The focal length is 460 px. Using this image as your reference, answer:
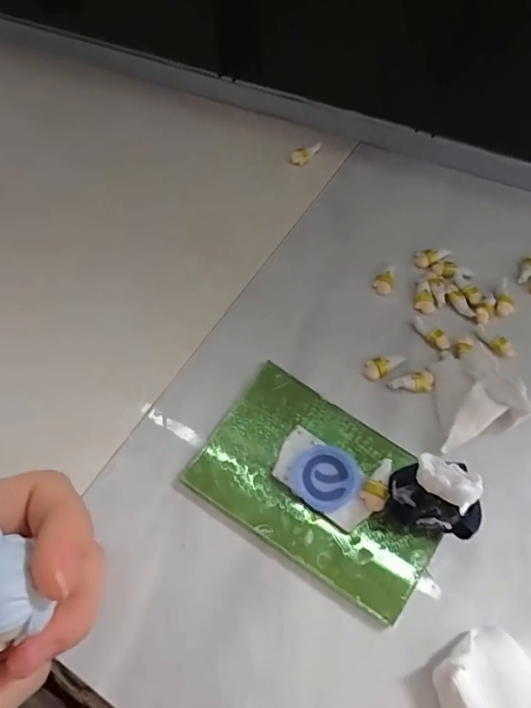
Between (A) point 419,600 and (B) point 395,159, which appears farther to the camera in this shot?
(B) point 395,159

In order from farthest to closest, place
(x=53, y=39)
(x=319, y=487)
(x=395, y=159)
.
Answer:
(x=53, y=39) > (x=395, y=159) > (x=319, y=487)

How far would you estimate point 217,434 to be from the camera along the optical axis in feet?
0.681

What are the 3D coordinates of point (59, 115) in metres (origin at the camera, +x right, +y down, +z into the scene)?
(-0.173, -0.199, 0.383)

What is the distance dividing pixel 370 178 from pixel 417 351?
0.125m

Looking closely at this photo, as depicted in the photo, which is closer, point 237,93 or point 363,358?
point 363,358

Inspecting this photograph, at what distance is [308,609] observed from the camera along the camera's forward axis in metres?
0.176

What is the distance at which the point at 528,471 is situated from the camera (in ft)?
0.670

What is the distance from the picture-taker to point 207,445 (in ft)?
0.675

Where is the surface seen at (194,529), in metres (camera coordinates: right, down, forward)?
(-0.030, 0.073, 0.191)

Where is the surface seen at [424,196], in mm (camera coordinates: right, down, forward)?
(99, -98, 284)

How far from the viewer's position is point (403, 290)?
249 millimetres

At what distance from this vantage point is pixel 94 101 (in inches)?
13.82

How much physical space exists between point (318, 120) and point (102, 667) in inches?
12.26

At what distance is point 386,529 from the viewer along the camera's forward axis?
18.8 cm

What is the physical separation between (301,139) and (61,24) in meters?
0.177

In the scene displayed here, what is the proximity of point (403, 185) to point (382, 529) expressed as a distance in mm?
207

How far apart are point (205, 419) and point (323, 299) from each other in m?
0.089

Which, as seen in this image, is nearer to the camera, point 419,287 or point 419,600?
point 419,600

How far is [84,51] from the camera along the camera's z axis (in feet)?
1.080

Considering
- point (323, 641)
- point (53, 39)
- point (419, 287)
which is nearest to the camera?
point (323, 641)

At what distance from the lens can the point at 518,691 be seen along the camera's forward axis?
15.9 centimetres
